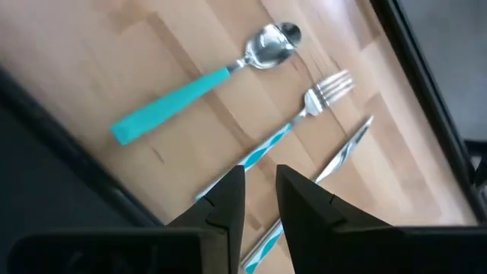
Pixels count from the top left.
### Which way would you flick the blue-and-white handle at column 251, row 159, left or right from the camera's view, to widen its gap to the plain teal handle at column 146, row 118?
right

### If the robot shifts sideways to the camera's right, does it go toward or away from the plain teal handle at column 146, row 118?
away from

